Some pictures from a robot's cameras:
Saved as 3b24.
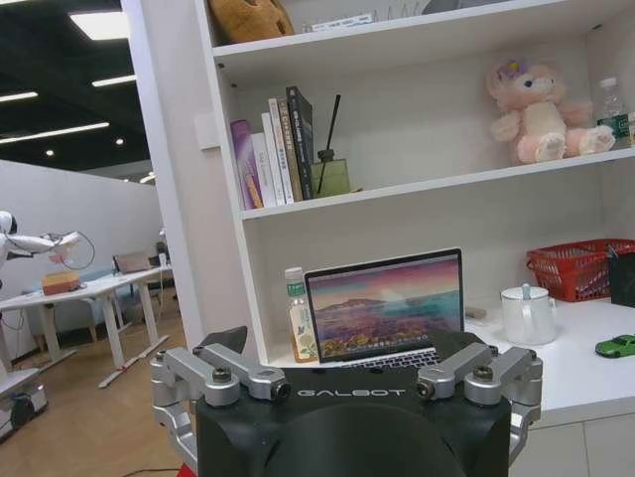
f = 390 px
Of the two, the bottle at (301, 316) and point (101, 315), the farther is point (101, 315).
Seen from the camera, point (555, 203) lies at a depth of 43 inches.
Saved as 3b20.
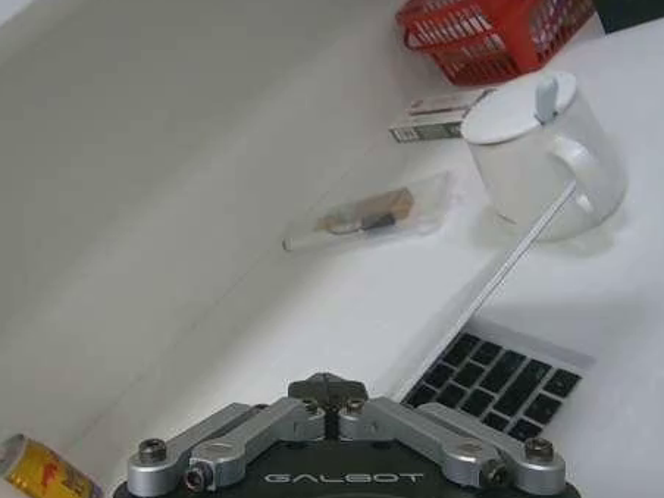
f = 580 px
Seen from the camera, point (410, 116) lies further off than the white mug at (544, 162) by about 12 inches.
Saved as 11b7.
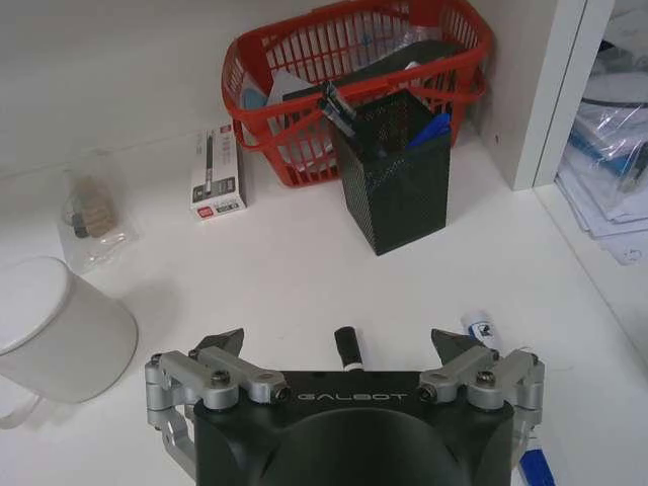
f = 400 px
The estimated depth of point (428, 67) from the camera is 13 inches.
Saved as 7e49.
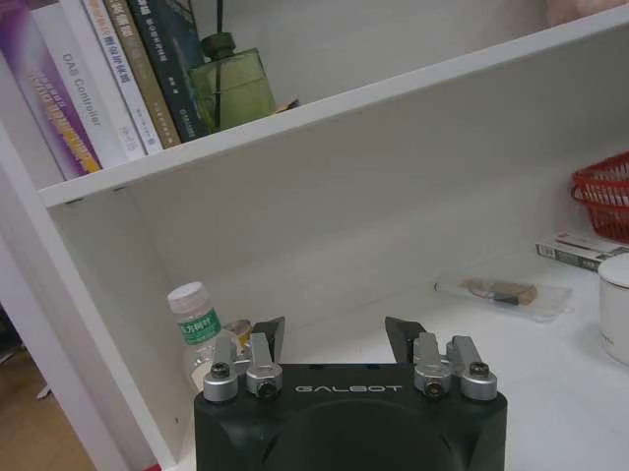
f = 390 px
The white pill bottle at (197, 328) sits 16 inches from the camera.
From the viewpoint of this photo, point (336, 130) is 25 inches away.
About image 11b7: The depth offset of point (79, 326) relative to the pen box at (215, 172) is -6 inches.
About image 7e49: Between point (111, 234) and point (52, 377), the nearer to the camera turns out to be point (111, 234).
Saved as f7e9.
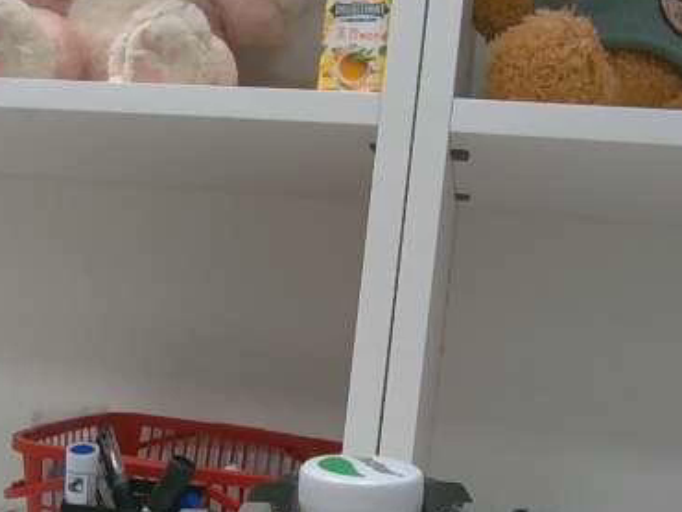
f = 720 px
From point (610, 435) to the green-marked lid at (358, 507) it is 19 inches.
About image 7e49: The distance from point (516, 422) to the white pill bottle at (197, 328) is 13 inches.
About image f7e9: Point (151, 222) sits 26 inches from the camera.
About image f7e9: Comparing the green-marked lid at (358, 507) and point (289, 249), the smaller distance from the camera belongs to the green-marked lid at (358, 507).
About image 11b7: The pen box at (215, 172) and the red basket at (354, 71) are 8 inches apart.
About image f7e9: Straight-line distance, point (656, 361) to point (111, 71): 18 inches.
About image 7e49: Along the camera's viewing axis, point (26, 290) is 24 inches out.
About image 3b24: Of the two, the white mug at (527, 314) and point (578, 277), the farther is point (578, 277).
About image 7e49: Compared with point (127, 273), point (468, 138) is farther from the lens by 6 inches.
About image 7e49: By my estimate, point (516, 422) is 14 inches from the camera.
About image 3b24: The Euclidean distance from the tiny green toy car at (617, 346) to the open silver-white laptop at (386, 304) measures 15 inches.
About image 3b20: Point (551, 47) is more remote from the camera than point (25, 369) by 4 inches.
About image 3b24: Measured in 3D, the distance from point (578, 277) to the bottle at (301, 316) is 26 inches.
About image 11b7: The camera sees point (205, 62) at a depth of 19 inches.
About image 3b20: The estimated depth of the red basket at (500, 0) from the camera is 24 inches.
